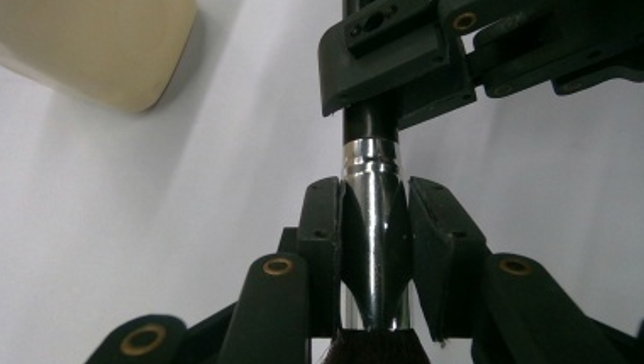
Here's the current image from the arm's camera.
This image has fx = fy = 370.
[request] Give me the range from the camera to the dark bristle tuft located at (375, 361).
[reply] Roughly 7.6 centimeters from the viewpoint.
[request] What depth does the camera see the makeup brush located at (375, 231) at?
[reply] That's 8.4 centimeters.
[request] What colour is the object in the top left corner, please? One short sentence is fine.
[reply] It is cream or pale beige.
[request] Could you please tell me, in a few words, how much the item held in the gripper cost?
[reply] The photo can't show its price.
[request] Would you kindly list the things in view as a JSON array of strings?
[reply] ["black gripper fingers in the foreground", "second black gripper at the top right", "brush with a black handle, shiny metal ferrule and dark bristles", "cream-coloured object", "white surface"]
